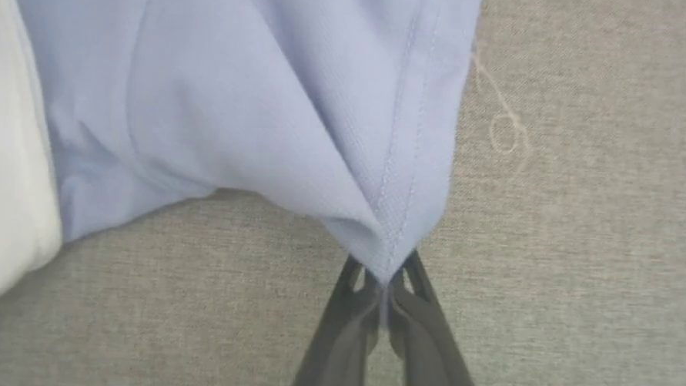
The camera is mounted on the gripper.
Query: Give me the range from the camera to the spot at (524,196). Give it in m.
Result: Estimated at 0.128 meters.
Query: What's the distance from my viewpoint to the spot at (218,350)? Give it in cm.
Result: 12.7 centimeters, roughly.
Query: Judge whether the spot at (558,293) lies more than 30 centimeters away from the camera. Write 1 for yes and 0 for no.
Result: 0
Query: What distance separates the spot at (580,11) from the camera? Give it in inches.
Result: Approximately 5.6 inches.
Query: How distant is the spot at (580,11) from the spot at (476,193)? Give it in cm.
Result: Around 8.6 centimeters, point to point.
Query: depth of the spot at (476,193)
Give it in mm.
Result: Its depth is about 128 millimeters.
